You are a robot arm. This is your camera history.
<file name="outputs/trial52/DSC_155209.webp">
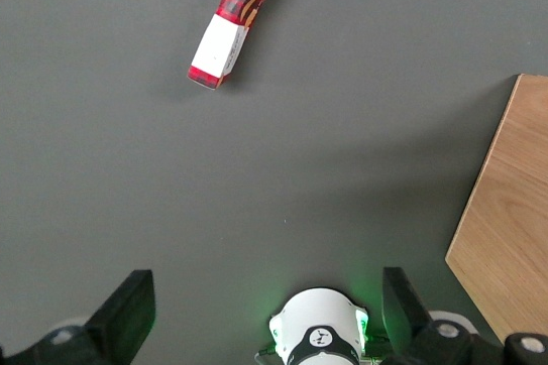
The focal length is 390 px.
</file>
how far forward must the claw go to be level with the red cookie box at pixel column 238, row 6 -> Ignoring sideways offset, the red cookie box at pixel column 238, row 6 is ahead of the fingertips along the gripper's pointing direction by 36.5 centimetres.
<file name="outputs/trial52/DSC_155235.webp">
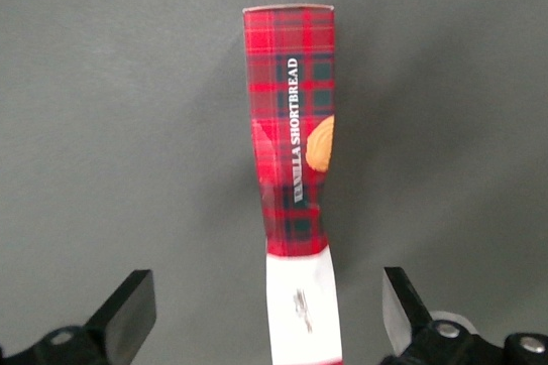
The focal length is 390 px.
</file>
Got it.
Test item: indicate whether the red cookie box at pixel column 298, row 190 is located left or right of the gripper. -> To bring the tool in line with the red cookie box at pixel column 298, row 190, nudge it right.
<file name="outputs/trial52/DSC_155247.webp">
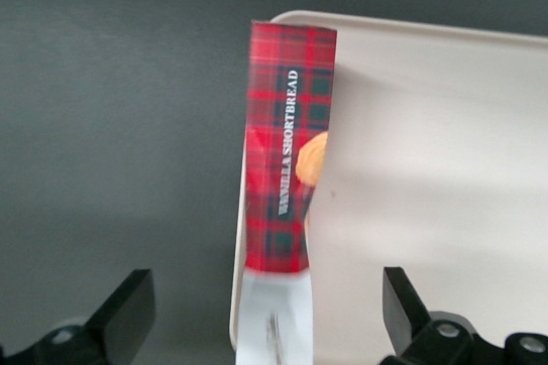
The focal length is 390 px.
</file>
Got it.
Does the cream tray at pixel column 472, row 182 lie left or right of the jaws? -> The lateral correction needed for the cream tray at pixel column 472, row 182 is to the right.
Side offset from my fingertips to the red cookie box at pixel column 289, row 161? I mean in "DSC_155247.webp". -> Measured sideways from the fingers, the position of the red cookie box at pixel column 289, row 161 is 1.0 centimetres to the right.
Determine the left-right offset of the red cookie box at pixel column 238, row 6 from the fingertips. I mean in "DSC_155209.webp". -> Measured sideways from the fingers, the position of the red cookie box at pixel column 238, row 6 is 5.6 centimetres to the left.
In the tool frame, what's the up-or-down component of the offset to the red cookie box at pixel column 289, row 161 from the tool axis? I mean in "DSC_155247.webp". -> To bring the jaws onto the red cookie box at pixel column 289, row 161 vertically in the wrist view, the gripper should travel 3.9 centimetres up.
